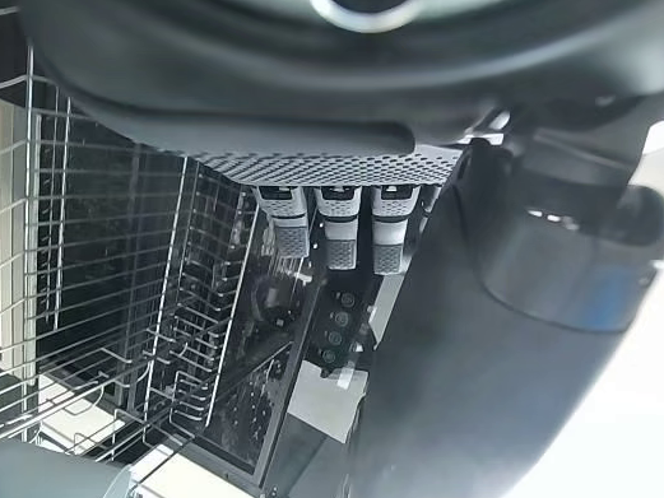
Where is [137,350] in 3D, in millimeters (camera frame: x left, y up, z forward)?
(230, -122, 481)

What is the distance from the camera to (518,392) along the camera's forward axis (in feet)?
0.19

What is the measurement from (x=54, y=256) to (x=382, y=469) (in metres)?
0.42

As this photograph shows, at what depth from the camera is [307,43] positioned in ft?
0.16

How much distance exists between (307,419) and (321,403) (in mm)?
32

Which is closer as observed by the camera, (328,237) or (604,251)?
(604,251)

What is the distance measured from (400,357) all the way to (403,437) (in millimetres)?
15

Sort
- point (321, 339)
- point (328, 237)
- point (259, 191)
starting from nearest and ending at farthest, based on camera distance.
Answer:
point (259, 191), point (328, 237), point (321, 339)

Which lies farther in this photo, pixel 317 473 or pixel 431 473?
pixel 317 473

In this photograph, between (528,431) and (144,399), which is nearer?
(528,431)

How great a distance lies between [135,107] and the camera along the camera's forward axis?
0.06m

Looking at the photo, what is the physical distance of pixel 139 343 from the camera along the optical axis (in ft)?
1.57

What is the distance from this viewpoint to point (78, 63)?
0.171ft

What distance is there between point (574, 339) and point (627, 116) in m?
0.03

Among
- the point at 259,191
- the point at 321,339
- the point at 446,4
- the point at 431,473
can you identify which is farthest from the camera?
the point at 321,339

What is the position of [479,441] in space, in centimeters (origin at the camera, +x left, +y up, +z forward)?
(-2.5, -3.3, 6.4)

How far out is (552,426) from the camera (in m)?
0.06

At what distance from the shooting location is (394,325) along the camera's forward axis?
2.56 inches

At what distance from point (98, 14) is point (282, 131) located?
2.5 cm

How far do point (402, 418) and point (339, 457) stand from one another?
431mm

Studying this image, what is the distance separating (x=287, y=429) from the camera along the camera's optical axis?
46.7 centimetres

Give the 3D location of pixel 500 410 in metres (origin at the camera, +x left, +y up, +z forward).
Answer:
(-0.027, -0.027, 0.060)

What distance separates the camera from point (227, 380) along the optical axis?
49.3cm
